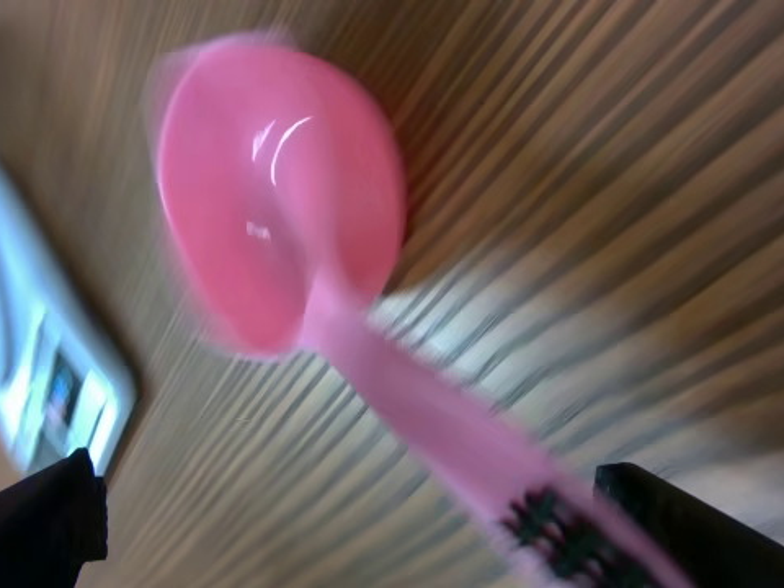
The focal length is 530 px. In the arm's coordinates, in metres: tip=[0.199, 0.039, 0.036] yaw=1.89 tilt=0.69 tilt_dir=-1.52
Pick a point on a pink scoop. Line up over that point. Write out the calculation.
Pink scoop: at (275, 146)
Spot straight below the gripper: (476, 392)
Error right in the image ≈ -0.047 m
Error up in the image ≈ 0.060 m
Image right, in the arm's axes = (cos(yaw), sin(yaw)) = (cos(1.89), sin(1.89)) = (-0.314, 0.949)
Image up, in the arm's axes = (-sin(yaw), cos(yaw)) = (-0.949, -0.314)
Move = error right × image right + error up × image up = -0.047 × (-0.314, 0.949) + 0.060 × (-0.949, -0.314) = (-0.042, -0.063) m
Target = tip + move = (0.199, 0.039) + (-0.042, -0.063) = (0.157, -0.024) m
Length of the move = √((-0.042)² + (-0.063)²) = 0.076 m
Lined up before the move (within 0.02 m)? 0.076 ≥ 0.02, so no
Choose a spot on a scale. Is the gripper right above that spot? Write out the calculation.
Scale: at (49, 378)
Spot straight below the gripper: (476, 392)
Error right in the image ≈ -0.226 m
Error up in the image ≈ -0.055 m, ignoring height (the point only appears above the landing spot because of the viewpoint)
Image right, in the arm's axes = (cos(yaw), sin(yaw)) = (cos(1.89), sin(1.89)) = (-0.314, 0.949)
Image up, in the arm's axes = (-sin(yaw), cos(yaw)) = (-0.949, -0.314)
Move = error right × image right + error up × image up = -0.226 × (-0.314, 0.949) + (-0.055) × (-0.949, -0.314) = (0.123, -0.197) m
Target = tip + move = (0.199, 0.039) + (0.123, -0.197) = (0.322, -0.158) m
Length of the move = √(0.123² + (-0.197)²) = 0.232 m
Lined up (within 0.02 m)? 0.232 ≥ 0.02, so no
